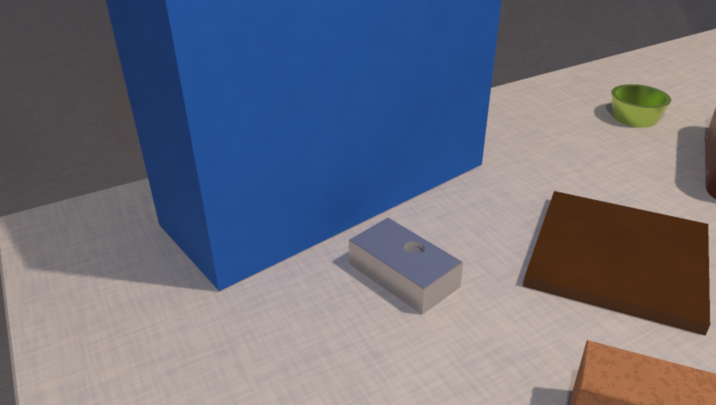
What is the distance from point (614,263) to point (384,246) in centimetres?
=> about 14.8 centimeters
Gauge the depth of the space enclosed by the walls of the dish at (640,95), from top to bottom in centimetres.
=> about 1.7 centimeters
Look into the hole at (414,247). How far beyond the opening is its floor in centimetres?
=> about 0.4 centimeters
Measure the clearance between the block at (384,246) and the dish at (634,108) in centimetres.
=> about 27.6 centimeters
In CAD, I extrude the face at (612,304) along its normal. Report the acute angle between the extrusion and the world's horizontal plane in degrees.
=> about 1 deg
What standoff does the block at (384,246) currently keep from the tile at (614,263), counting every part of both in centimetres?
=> about 4.0 centimeters
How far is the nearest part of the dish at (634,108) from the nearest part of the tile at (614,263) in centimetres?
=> about 14.5 centimeters
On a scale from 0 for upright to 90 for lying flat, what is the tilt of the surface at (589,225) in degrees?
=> about 90 deg
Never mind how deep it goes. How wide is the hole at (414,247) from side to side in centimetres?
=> about 1.3 centimeters
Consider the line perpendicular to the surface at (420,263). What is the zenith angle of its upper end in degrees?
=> about 0 deg
